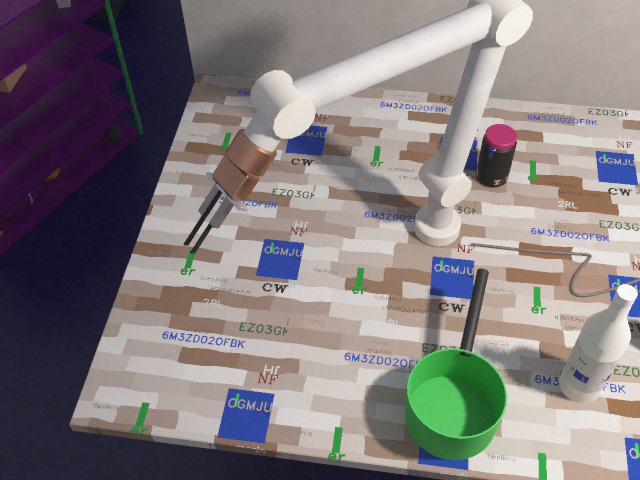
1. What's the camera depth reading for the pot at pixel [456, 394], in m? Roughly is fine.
1.4
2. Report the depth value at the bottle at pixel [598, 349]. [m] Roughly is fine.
1.3
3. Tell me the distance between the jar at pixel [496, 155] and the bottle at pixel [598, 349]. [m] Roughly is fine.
0.5
